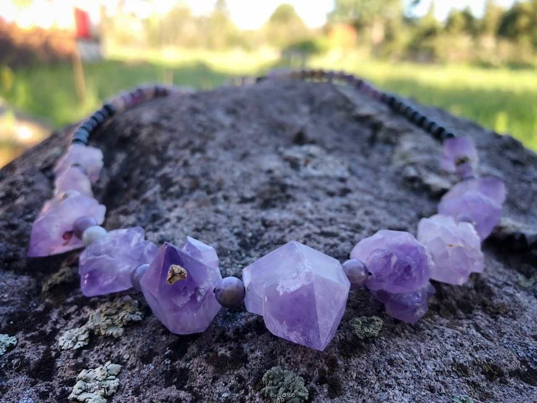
How about the large faceted amethyst crystal near (297, 293), does it exceed 0.038 metres across? -> Nope
What is the depth value of the small purple bead near (230, 292)? Use m. Reply in plain English. -> Its depth is about 0.138 metres.
How far is the large faceted amethyst crystal near (297, 293) from where the picture was taken? Use m. Reply in plain English. -> It's roughly 0.128 metres from the lens.
